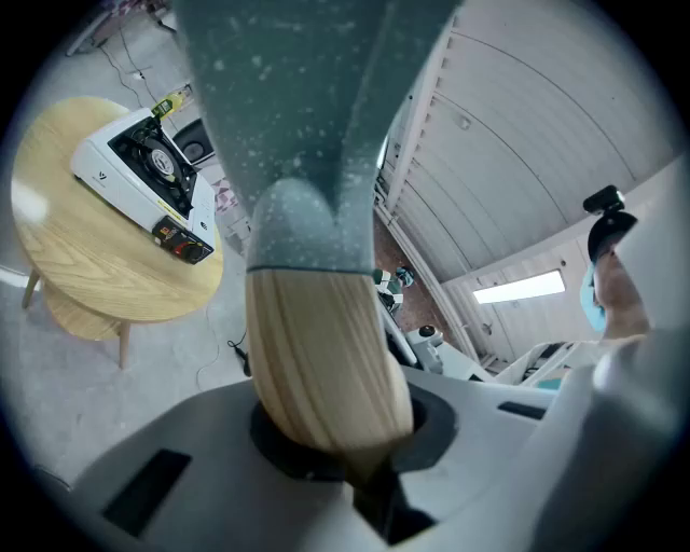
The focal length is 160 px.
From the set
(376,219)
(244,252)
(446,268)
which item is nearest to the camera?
(244,252)

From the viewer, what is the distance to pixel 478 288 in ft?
7.038

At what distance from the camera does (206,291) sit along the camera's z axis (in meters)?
0.326

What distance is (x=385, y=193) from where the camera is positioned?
3223 mm

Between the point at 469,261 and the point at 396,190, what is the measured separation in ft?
5.992

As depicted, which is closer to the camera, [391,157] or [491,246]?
[491,246]

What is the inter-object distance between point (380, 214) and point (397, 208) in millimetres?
405

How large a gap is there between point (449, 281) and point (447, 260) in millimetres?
390

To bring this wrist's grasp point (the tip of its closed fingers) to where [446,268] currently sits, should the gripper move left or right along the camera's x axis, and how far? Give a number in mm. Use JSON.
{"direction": "right", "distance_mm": 1868}

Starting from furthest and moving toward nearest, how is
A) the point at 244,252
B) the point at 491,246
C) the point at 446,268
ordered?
the point at 446,268 > the point at 244,252 > the point at 491,246

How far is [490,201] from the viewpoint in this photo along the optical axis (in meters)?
1.419

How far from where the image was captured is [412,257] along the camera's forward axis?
9.876ft

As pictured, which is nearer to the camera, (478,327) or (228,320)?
(228,320)

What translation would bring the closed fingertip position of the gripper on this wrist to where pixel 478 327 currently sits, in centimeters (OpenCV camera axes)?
(243.8, 91.0, 236.7)

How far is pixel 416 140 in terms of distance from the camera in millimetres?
1816

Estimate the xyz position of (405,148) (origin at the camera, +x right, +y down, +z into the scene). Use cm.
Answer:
(84.6, -185.2, 191.4)

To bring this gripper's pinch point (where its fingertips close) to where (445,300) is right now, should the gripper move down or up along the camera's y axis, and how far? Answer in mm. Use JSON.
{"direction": "down", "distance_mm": 390}

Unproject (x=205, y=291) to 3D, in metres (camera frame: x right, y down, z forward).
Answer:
(-0.350, 0.039, 0.324)

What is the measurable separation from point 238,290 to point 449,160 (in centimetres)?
309.1

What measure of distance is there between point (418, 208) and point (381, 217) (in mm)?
894

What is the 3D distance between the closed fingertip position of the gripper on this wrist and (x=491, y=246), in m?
2.479

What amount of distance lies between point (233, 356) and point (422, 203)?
3311mm

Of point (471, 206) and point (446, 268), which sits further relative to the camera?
point (446, 268)

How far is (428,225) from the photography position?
269.4 cm

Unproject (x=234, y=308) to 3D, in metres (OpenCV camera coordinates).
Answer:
(-1.174, 0.345, 1.472)

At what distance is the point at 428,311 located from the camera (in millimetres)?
2983

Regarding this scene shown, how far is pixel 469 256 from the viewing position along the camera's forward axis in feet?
6.957
